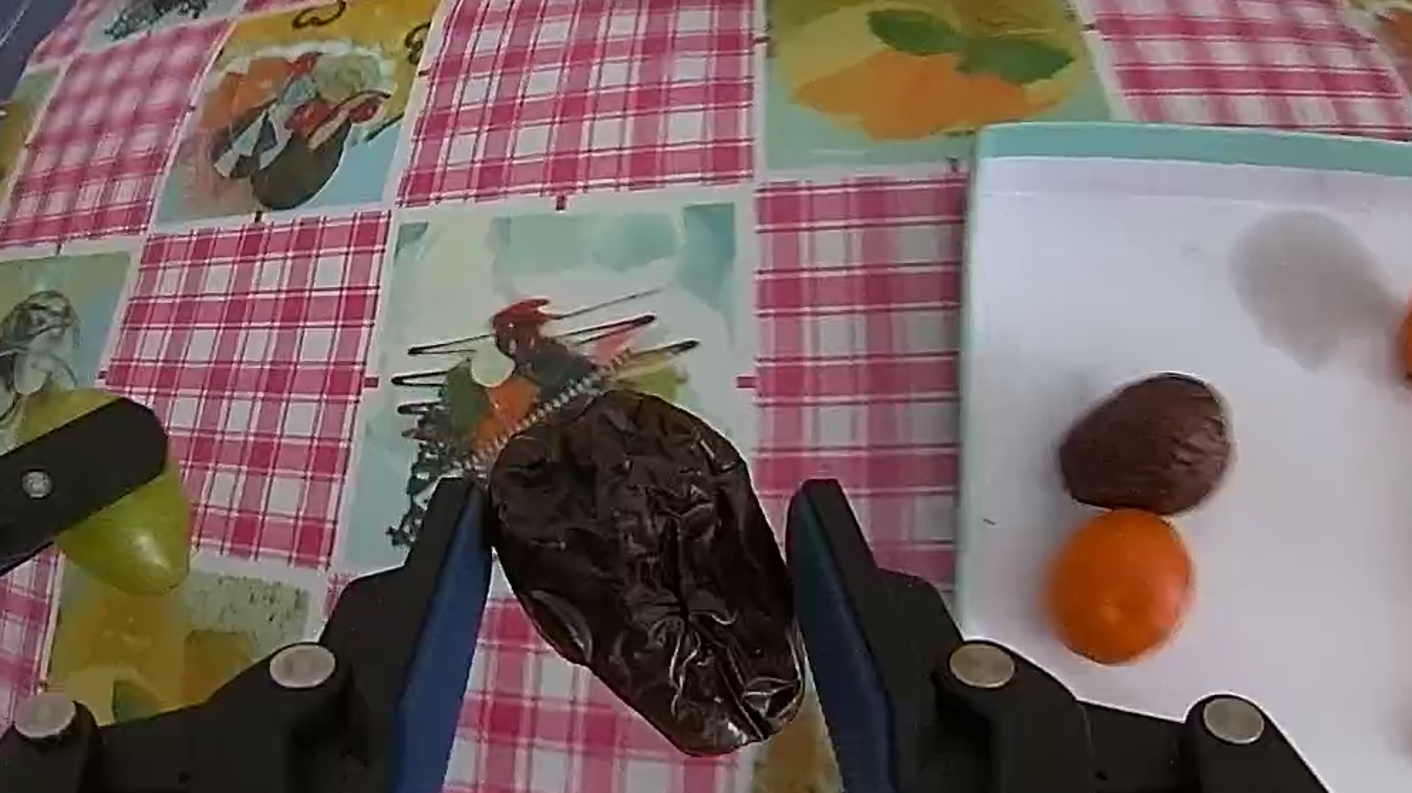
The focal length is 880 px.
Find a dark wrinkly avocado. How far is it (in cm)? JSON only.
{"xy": [646, 564], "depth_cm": 10.6}
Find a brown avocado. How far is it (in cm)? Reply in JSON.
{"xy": [1148, 444], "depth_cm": 17.2}
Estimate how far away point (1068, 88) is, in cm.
25.1
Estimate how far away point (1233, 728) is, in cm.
6.2
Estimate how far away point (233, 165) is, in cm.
32.3
